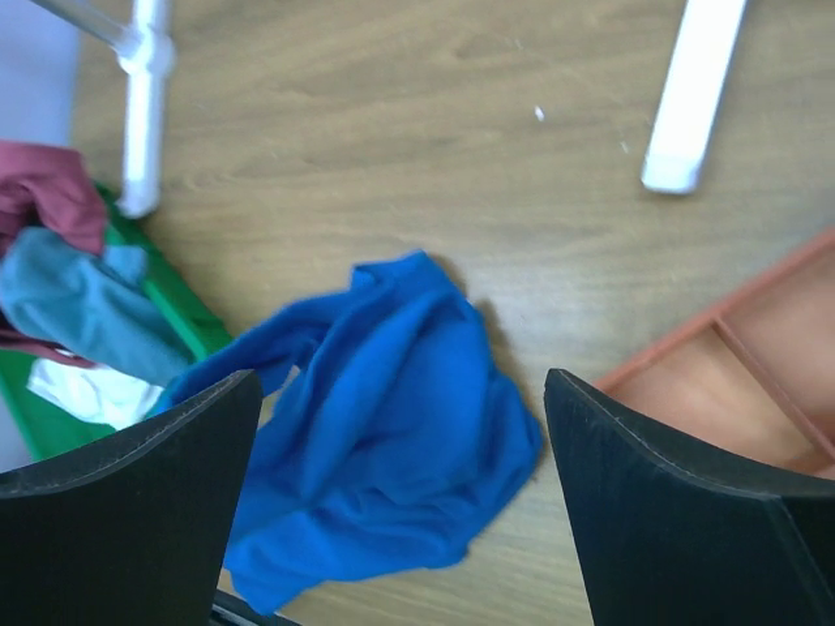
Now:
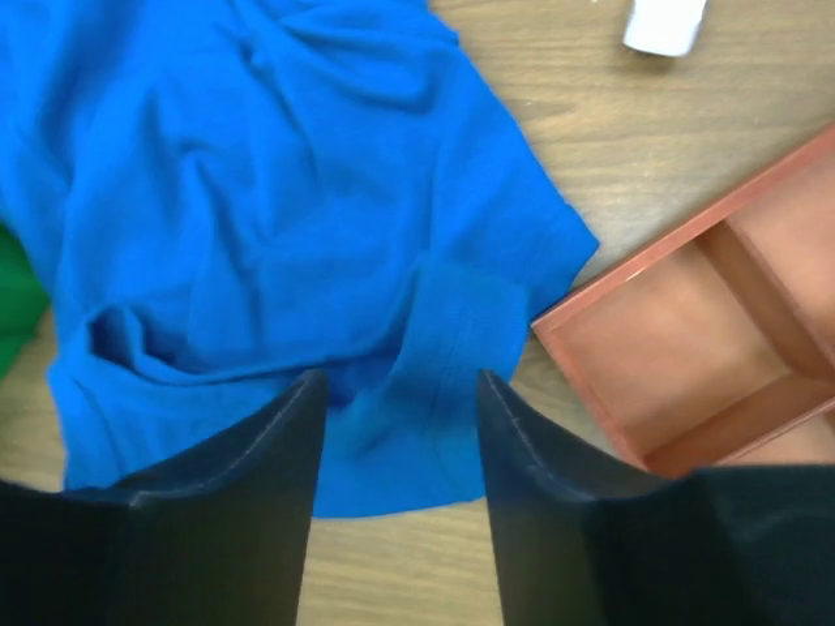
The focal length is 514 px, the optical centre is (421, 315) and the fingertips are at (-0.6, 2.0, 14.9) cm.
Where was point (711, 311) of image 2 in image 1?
[737, 392]
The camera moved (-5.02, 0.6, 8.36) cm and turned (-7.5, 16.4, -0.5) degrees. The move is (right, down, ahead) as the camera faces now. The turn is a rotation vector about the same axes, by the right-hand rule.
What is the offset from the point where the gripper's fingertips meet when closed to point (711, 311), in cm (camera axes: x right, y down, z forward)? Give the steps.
Match in image 1: (737, 392)
Lens distortion: small
Without the rotation = (737, 392) rotated by (7.5, -16.4, 0.5) degrees = (558, 321)
Parallax in x = 558 − 711 = -153 px
Pixels from centre = 558 − 421 = 137 px
Depth = (focal length × move right − pixels from centre × move ahead) / parallax = (514 × (-5.02) − 137 × 8.36) / (-153) = (-2580.28 − 1145.32) / (-153) = -3725.6 / (-153) = 24.4 cm
Right of the camera ≈ 14.0 cm
Down from the camera ≈ -0.2 cm
From the fingertips = (right, down, depth) − fingertips = (14.0, -0.2, 24.4) − (-0.6, 2.0, 14.9) = (14.6, -2.2, 9.5) cm
Between the fingers? no
